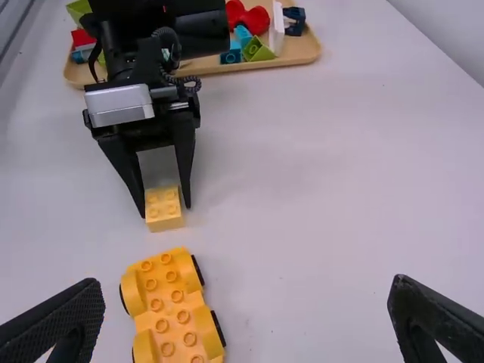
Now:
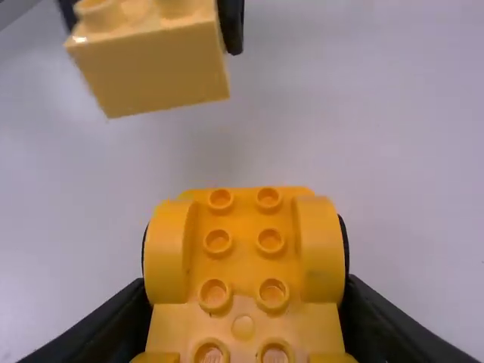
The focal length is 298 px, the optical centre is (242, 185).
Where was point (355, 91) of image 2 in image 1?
[227, 176]
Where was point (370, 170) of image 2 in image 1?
[234, 227]
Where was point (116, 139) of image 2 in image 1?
[95, 231]
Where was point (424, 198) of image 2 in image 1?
[258, 238]
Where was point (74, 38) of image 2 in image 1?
moved
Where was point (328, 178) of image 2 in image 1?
[215, 236]
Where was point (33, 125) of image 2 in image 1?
[35, 230]
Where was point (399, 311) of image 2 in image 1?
on the gripper
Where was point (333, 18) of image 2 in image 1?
[213, 115]
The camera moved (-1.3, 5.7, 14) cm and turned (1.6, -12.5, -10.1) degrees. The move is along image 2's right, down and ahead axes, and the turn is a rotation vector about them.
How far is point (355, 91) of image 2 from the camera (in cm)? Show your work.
Match in image 1: (227, 176)
Lens distortion: small
Without the rotation = (227, 176) rotated by (-1.6, 12.5, 10.1) degrees = (293, 188)
Shift in y = 188 − 91 = 97 px
Pixels from centre = 188 − 185 = 3 px
Depth = (focal length × move down − pixels from centre × move ahead) ÷ shift = (298 × 5.7 − 3 × 14) ÷ 97 = (1698.6 − 42) ÷ 97 = 1656.6 ÷ 97 = 17.1 cm
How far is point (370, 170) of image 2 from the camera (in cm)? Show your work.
Match in image 1: (234, 227)
Lens distortion: small
Without the rotation = (234, 227) rotated by (-1.6, 12.5, 10.1) degrees = (291, 240)
Shift in x = 291 − 370 = -79 px
Pixels from centre = 291 − 242 = 49 px
Depth = (focal length × move right − pixels from centre × move ahead) ÷ shift = (298 × (-1.3) − 49 × 14) ÷ (-79) = (-387.4 − 686) ÷ (-79) = -1073.4 ÷ (-79) = 13.6 cm
